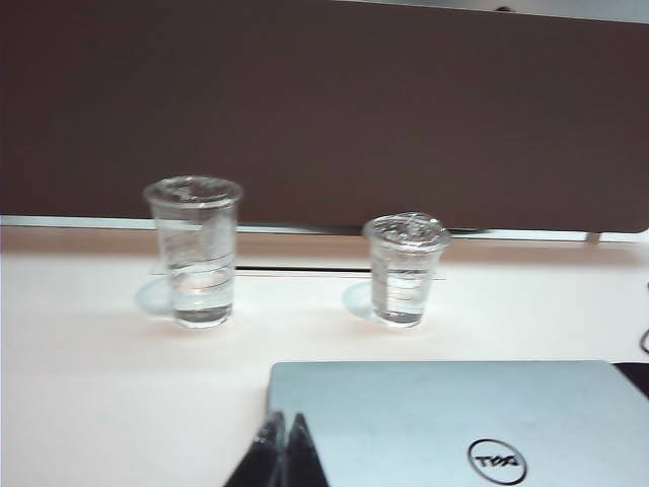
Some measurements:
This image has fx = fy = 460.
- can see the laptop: Yes
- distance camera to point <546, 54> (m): 0.655
